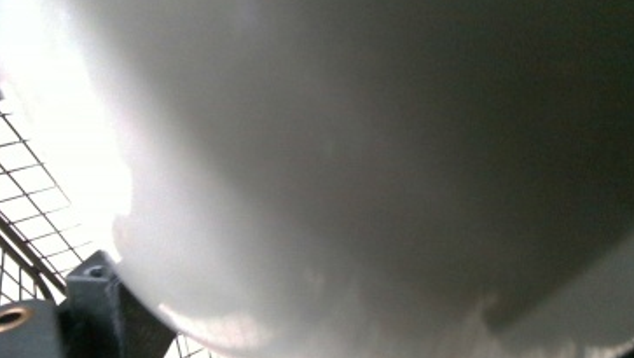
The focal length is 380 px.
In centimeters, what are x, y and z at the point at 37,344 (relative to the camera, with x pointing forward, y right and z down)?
(5.7, -4.2, 2.5)

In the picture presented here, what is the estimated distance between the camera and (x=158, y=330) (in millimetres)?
76

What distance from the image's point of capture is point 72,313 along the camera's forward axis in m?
0.07

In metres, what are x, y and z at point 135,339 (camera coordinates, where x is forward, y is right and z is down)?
(0.070, -0.033, 0.030)

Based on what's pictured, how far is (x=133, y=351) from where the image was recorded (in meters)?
0.07

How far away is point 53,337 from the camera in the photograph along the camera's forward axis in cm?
5.8

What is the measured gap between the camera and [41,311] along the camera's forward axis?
63 millimetres

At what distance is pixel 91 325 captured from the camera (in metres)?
0.07

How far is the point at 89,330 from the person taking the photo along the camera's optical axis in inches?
2.61

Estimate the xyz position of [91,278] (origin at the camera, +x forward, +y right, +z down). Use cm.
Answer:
(6.5, -3.9, 1.7)

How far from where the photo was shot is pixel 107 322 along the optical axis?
66mm

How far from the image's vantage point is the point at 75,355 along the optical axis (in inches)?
2.48
